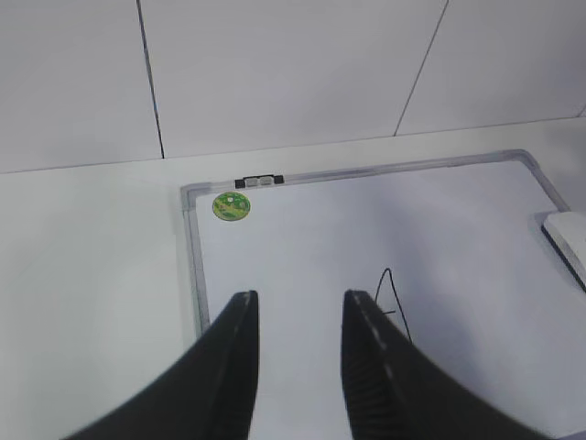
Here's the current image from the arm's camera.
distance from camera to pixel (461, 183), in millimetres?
around 737 mm
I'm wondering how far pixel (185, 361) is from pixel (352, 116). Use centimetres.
around 67.7 cm
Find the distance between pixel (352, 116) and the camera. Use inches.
around 28.6 in
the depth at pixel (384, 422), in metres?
around 0.077 m
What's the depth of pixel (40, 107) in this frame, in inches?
around 23.0 in
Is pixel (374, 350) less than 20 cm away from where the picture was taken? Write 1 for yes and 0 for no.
1
